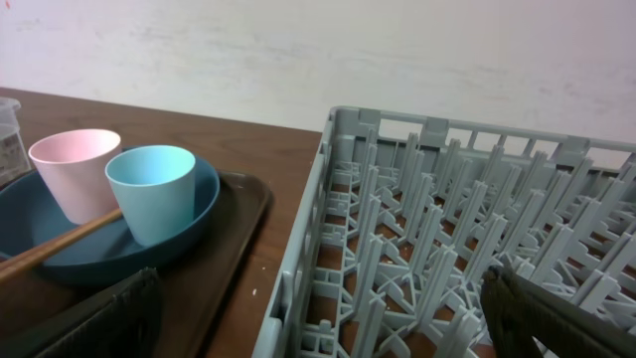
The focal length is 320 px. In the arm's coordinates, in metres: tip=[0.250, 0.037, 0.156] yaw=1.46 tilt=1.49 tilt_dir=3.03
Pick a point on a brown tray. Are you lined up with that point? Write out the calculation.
Brown tray: pixel (197, 274)
Where the gripper would land, going straight down: below the image
Error right in the image ~ -0.103 m
Error up in the image ~ 0.154 m
Image right, in the arm's axes = (cos(yaw), sin(yaw)) = (cos(1.46), sin(1.46)) = (0.111, 0.994)
Image up, in the arm's axes = (-sin(yaw), cos(yaw)) = (-0.994, 0.111)
Move = error right * image right + error up * image up = -0.103 * (0.111, 0.994) + 0.154 * (-0.994, 0.111) = (-0.165, -0.085) m
New position = tip + move = (0.250, 0.037) + (-0.165, -0.085) = (0.085, -0.048) m
Length of the move = sqrt((-0.165)**2 + (-0.085)**2) = 0.186 m
Lined up (within 0.02 m)? 0.186 >= 0.02, so no
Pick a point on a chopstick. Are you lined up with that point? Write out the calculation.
Chopstick: pixel (21, 263)
Where the gripper would land, going straight down: below the image
Error right in the image ~ -0.201 m
Error up in the image ~ 0.099 m
Image right, in the arm's axes = (cos(yaw), sin(yaw)) = (cos(1.46), sin(1.46)) = (0.111, 0.994)
Image up, in the arm's axes = (-sin(yaw), cos(yaw)) = (-0.994, 0.111)
Move = error right * image right + error up * image up = -0.201 * (0.111, 0.994) + 0.099 * (-0.994, 0.111) = (-0.121, -0.189) m
New position = tip + move = (0.250, 0.037) + (-0.121, -0.189) = (0.129, -0.152) m
Length of the move = sqrt((-0.121)**2 + (-0.189)**2) = 0.224 m
Lined up (within 0.02 m)? 0.224 >= 0.02, so no
